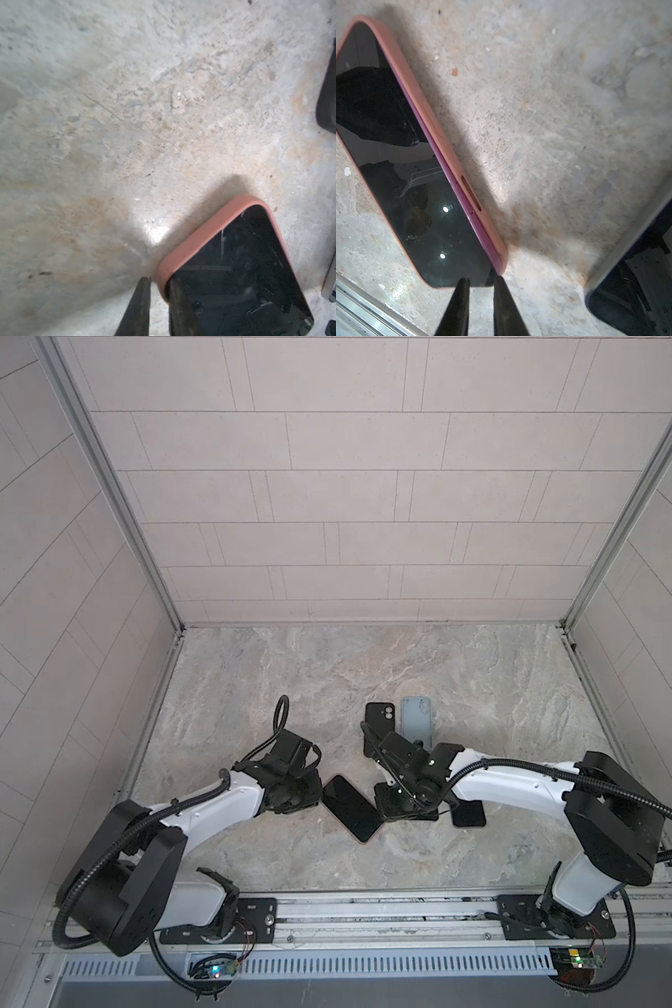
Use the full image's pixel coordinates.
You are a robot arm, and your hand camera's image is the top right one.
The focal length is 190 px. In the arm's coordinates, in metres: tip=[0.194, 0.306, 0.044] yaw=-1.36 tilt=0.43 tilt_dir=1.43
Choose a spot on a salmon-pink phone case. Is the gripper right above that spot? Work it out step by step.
Salmon-pink phone case: pixel (421, 96)
Where the gripper would land: (487, 263)
Offset right in the picture ≈ -0.040 m
Offset up in the picture ≈ 0.086 m
Picture right, in the arm's axes = (cos(yaw), sin(yaw)) = (cos(-1.36), sin(-1.36)) = (0.209, -0.978)
Picture up, in the arm's axes = (-sin(yaw), cos(yaw)) = (0.978, 0.209)
Move = offset right × picture right + offset up × picture up = -0.040 × (0.209, -0.978) + 0.086 × (0.978, 0.209) = (0.076, 0.057) m
New position = tip + move = (0.194, 0.306) + (0.076, 0.057) = (0.270, 0.363) m
Distance to move = √(0.076² + 0.057²) = 0.095 m
Lined up (within 0.02 m)? 0.095 ≥ 0.02, so no
